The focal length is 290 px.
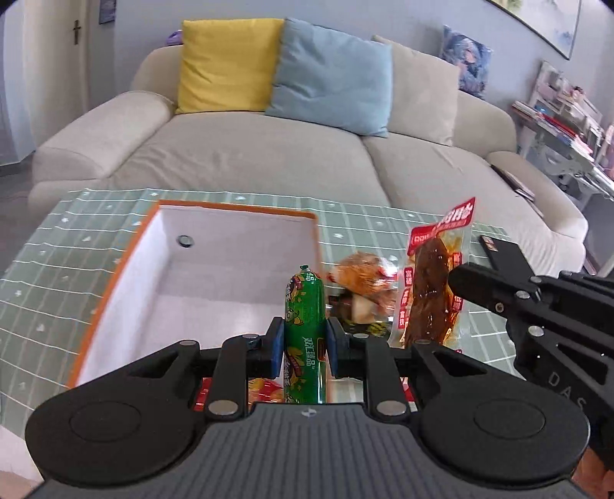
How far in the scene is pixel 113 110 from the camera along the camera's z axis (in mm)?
712

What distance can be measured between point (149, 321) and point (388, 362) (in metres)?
0.342

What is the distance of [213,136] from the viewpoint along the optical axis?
0.750 meters

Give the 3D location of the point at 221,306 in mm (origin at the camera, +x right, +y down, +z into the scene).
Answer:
(-116, 66, 370)

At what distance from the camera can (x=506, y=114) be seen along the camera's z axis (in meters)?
1.146

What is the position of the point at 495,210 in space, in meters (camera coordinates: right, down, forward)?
(0.584, -0.146, 0.744)

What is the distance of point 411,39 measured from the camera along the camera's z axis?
1.023 metres

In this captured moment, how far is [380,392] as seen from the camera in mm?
66

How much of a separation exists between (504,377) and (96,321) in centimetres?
28.5

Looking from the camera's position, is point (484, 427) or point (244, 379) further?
point (244, 379)

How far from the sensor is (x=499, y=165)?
1095 mm

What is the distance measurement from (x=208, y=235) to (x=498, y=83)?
1.715 meters

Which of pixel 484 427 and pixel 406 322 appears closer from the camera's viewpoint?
pixel 484 427

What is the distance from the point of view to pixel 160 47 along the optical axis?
3.147 feet

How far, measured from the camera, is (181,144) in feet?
2.284

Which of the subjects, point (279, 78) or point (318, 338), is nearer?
point (318, 338)

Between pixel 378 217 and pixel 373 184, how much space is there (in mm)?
150

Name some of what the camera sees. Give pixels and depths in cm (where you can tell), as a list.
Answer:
- red packet (260, 390): 27.1 cm
- sofa (249, 154): 69.0 cm
- orange box (115, 276): 24.2 cm
- green checked worktop (46, 269)
- green sausage (304, 307): 14.5 cm
